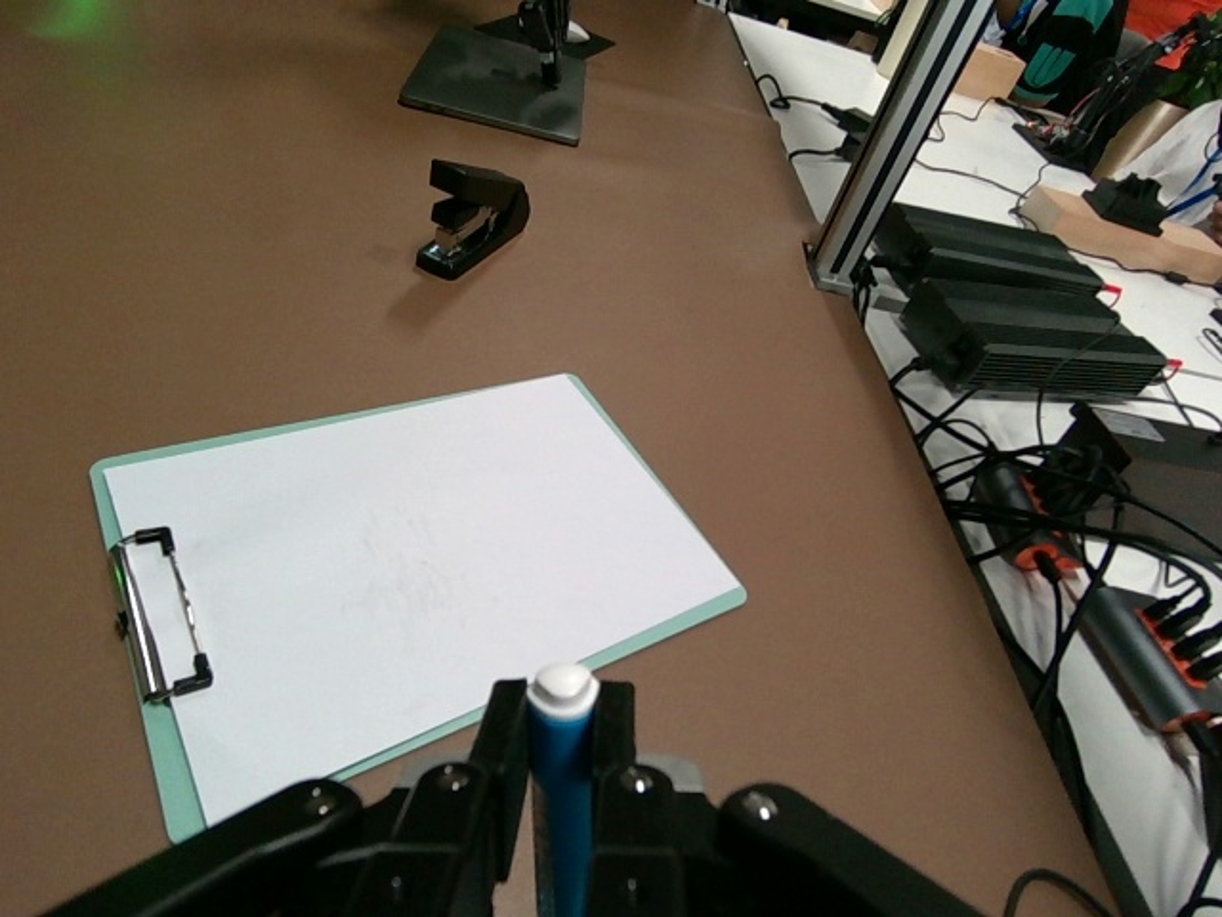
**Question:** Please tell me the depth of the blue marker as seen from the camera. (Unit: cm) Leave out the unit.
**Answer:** 14.0

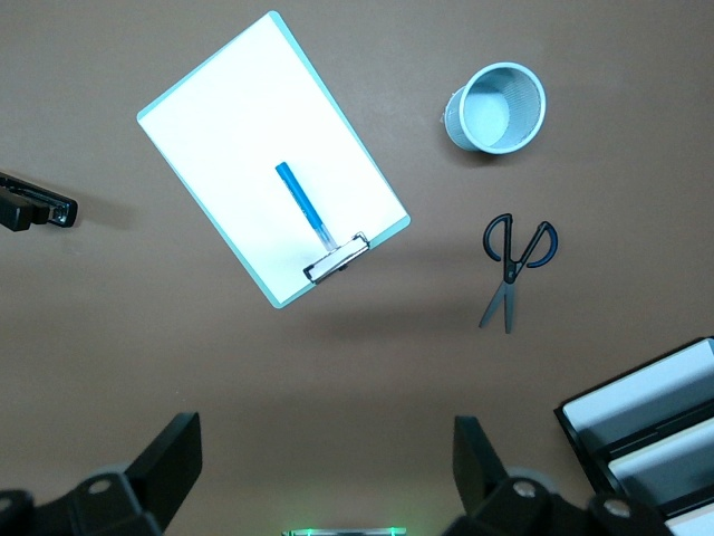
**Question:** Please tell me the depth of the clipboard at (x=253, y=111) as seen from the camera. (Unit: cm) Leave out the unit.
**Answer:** 54.1

